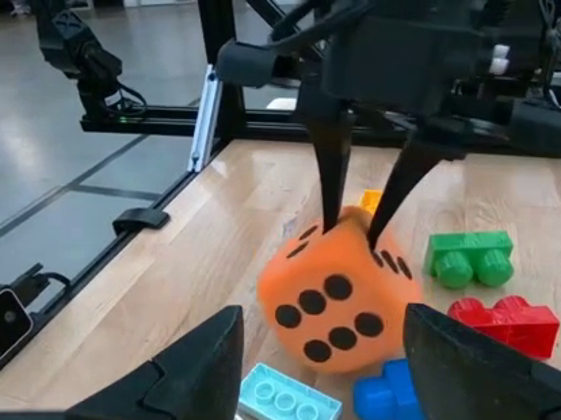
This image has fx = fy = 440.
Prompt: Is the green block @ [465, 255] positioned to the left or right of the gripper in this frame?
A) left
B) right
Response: B

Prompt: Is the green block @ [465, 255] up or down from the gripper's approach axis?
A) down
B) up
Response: A

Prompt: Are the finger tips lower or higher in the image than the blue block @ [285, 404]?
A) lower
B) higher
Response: B

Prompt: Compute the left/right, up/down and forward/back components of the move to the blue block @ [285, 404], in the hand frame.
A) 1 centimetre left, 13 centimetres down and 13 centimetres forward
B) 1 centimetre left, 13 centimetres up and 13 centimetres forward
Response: A

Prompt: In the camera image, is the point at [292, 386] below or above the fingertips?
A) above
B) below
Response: B

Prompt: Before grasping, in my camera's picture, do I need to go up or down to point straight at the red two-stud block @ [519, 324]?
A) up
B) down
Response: B

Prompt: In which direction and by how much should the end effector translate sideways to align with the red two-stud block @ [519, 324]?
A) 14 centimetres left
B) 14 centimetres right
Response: B

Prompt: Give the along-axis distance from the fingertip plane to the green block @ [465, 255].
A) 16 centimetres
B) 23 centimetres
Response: B

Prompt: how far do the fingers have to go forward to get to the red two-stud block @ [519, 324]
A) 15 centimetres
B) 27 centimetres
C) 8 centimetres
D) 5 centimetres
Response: A

